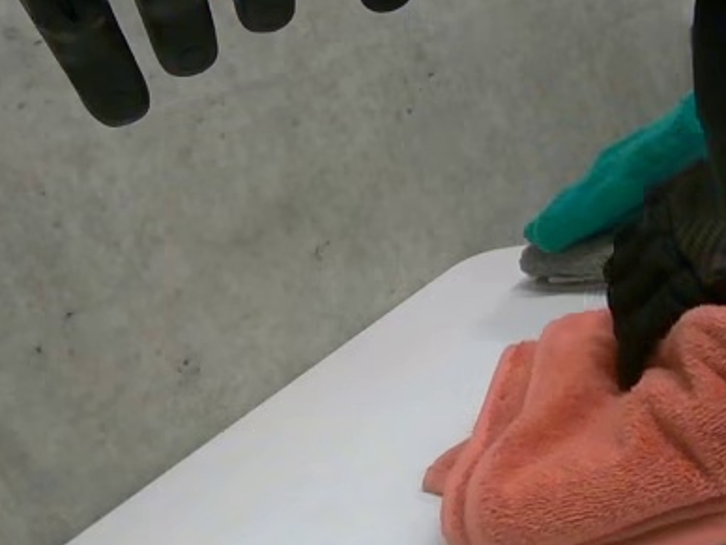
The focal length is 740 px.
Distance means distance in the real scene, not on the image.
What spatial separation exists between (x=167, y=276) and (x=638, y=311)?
477mm

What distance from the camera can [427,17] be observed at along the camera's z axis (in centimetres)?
100.5

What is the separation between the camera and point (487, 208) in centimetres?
105.0

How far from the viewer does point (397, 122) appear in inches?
37.27

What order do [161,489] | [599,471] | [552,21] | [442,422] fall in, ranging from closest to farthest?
[599,471]
[442,422]
[161,489]
[552,21]

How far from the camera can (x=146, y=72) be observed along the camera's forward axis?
719 mm

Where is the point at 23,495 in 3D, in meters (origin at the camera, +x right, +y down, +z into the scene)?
(-0.275, 0.181, 0.605)

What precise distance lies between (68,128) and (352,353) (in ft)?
1.161

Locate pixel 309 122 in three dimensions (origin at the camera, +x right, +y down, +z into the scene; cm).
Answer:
(-6.0, -17.1, 84.9)

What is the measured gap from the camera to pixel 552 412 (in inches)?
13.74

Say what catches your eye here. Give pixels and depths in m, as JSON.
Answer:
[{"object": "towel", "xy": [648, 461], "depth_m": 0.306}]

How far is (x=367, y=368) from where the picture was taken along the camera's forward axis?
0.725 m

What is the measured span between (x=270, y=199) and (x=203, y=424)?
0.809 feet

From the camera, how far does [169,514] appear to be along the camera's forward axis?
1.915ft

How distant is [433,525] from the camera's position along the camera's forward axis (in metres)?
0.409

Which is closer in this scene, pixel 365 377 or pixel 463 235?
pixel 365 377

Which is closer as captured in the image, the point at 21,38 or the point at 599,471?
the point at 599,471

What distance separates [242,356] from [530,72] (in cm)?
69.1
